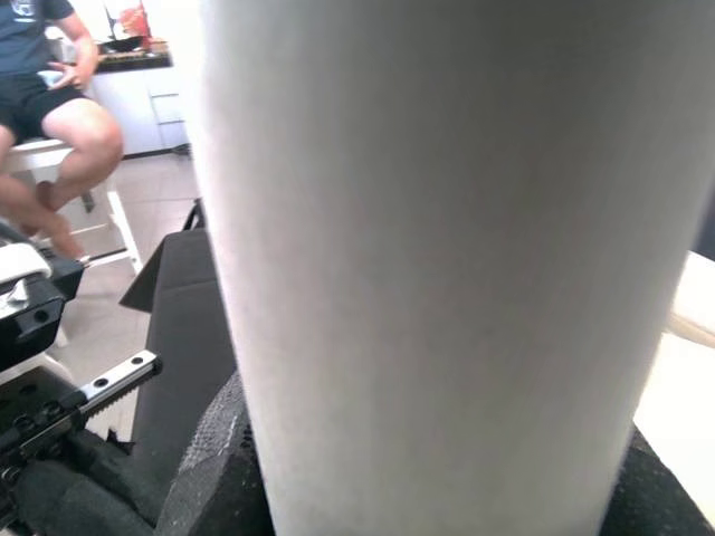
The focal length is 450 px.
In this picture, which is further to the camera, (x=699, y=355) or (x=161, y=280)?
(x=161, y=280)

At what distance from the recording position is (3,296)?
0.546 ft

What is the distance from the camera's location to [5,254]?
0.530 feet

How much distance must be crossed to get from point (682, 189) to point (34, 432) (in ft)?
0.745

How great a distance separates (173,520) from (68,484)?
0.554ft

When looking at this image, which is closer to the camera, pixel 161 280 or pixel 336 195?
pixel 336 195

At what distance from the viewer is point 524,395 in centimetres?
5.0

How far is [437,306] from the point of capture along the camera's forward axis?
0.046m

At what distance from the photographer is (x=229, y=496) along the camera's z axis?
5.8cm

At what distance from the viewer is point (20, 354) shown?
183 millimetres

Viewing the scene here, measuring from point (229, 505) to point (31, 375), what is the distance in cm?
18.8

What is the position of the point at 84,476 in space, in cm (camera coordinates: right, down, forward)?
(-11.6, 9.1, 19.1)

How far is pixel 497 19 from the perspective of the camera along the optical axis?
0.120ft

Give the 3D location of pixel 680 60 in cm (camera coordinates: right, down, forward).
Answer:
(2.7, -1.7, 3.8)

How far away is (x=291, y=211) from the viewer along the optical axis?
44 mm

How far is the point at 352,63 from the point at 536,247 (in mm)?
24

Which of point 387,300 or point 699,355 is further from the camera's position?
point 699,355

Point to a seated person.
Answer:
(51, 99)
